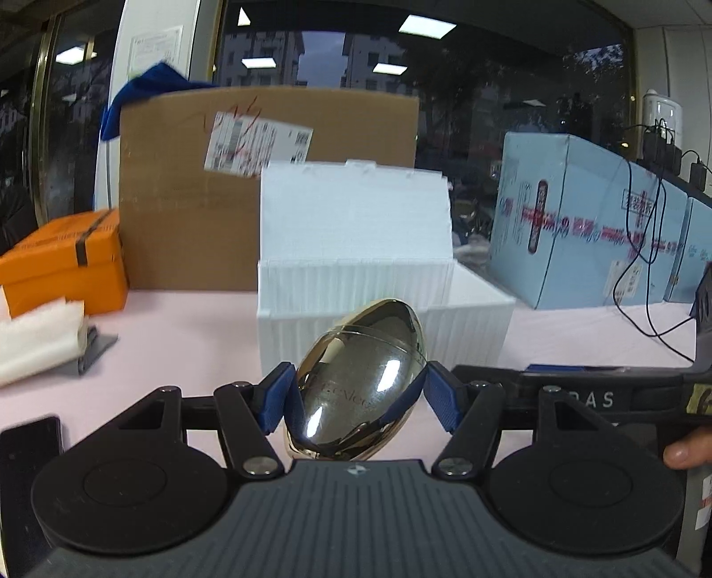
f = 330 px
the shiny metal egg seen at (356, 382) vs the spot at (432, 447) farther	the spot at (432, 447)
the spot at (218, 186) compared to the spot at (222, 41), nearer	the spot at (218, 186)
deeper object, the spot at (504, 74) vs the spot at (139, 184)	the spot at (504, 74)
the spot at (97, 311) camera range	35.5 centimeters
the spot at (545, 64) depth from viewpoint	300.7 centimeters
